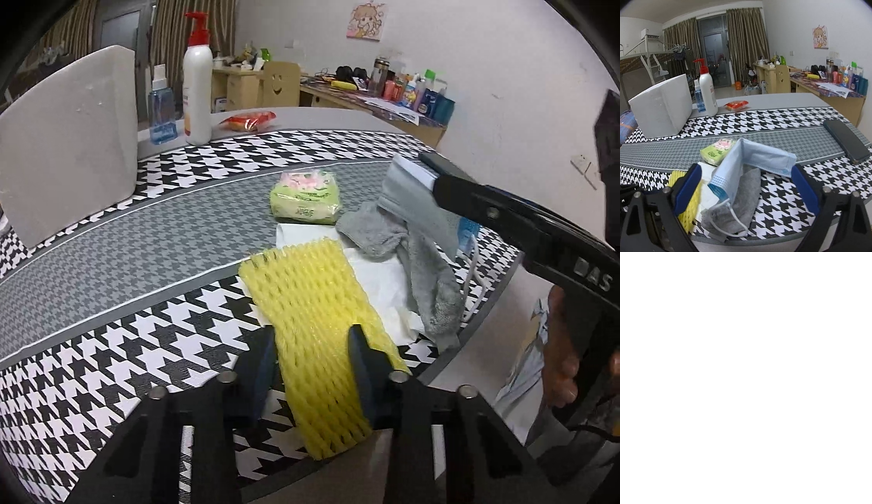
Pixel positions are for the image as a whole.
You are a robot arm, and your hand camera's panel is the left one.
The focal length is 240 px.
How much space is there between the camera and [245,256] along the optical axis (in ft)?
0.537

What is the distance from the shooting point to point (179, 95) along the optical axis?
83.78 inches

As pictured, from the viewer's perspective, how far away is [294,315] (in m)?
0.120

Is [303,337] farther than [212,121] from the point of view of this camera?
No

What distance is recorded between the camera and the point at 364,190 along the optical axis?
0.249 m

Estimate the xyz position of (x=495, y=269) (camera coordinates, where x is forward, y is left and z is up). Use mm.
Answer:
(211, -208, 0)

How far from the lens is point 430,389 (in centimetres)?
7.2

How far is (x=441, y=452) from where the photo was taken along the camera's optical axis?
94 mm

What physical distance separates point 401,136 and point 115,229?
55.8 cm

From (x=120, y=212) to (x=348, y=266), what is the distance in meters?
0.217

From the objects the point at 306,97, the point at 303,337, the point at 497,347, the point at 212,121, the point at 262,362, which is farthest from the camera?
the point at 306,97

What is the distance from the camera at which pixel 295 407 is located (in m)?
0.098

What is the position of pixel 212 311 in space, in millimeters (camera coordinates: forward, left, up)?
(133, 60, -25)

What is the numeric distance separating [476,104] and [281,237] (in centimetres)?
120.2

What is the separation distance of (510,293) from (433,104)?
3.616 ft

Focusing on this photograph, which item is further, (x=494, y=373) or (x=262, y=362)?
(x=494, y=373)

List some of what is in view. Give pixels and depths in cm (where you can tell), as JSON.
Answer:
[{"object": "yellow foam net sleeve", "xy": [310, 310]}, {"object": "green tissue pack", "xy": [307, 198], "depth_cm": 19.0}, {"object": "white tissue", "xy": [379, 279], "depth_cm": 16.3}]

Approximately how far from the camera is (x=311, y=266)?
0.441 feet
